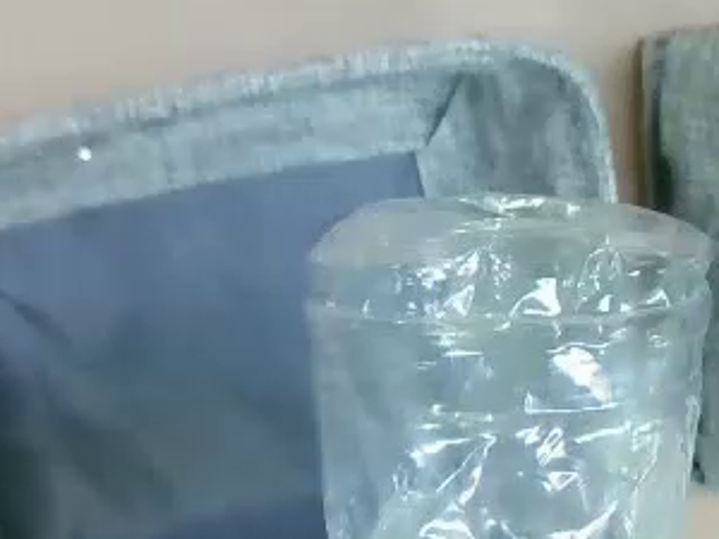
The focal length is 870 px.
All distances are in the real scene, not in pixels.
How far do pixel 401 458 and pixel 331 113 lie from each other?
24.6 centimetres

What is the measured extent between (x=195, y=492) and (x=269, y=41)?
18.3 cm

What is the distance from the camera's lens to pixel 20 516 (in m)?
0.328

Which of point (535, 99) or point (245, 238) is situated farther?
point (245, 238)

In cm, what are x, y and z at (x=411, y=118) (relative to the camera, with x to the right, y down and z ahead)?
(2.0, -6.0, 34.3)

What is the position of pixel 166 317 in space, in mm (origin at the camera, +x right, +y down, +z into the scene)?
(-75, 18, 333)

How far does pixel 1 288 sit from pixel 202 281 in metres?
0.079

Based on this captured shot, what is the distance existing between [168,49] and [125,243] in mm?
76

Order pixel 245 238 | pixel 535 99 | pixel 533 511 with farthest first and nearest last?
pixel 245 238 → pixel 535 99 → pixel 533 511

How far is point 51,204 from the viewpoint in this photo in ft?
1.031

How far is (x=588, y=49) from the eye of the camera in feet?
1.204

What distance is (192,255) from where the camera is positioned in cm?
33.2

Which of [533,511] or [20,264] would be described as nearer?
[533,511]

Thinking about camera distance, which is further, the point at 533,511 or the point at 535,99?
the point at 535,99

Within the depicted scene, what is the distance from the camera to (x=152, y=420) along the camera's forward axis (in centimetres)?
33.7

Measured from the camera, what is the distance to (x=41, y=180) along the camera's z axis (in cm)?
30.9

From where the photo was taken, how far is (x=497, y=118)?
0.333 meters

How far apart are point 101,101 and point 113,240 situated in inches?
2.11

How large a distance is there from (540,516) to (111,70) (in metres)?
0.272

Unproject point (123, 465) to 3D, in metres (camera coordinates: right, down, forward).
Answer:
(-0.096, 0.077, 0.336)

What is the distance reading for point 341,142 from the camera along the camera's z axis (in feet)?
1.113

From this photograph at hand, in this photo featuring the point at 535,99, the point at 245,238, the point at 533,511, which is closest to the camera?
the point at 533,511

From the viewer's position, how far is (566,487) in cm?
10.1
